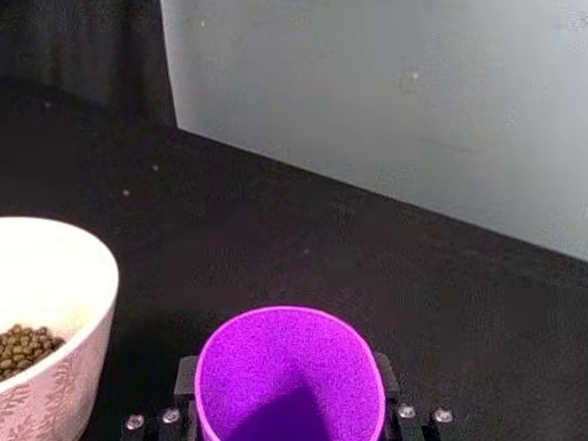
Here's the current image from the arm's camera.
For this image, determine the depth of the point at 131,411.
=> 27.2 centimetres
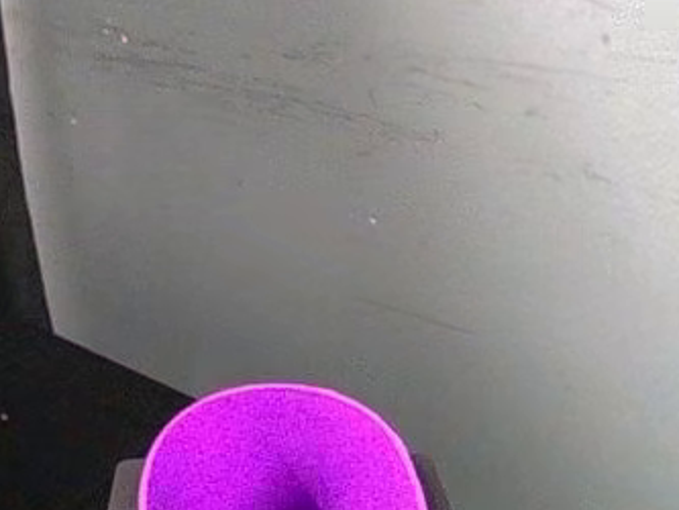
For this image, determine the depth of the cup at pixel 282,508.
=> 16.9 centimetres
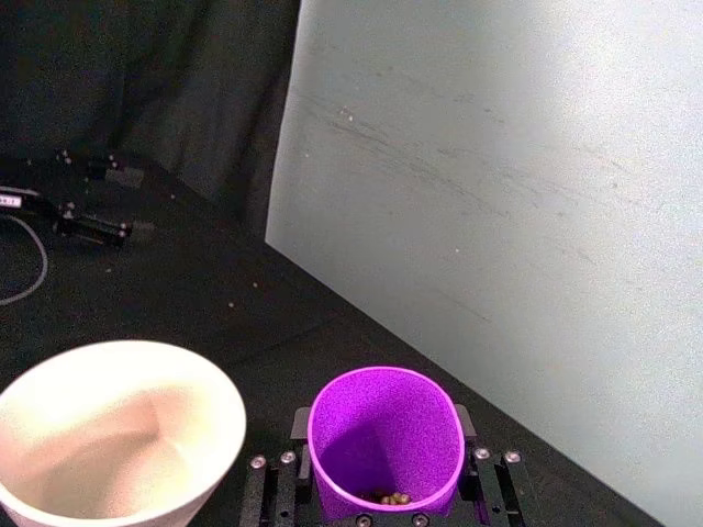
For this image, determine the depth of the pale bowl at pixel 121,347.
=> 29.5 centimetres
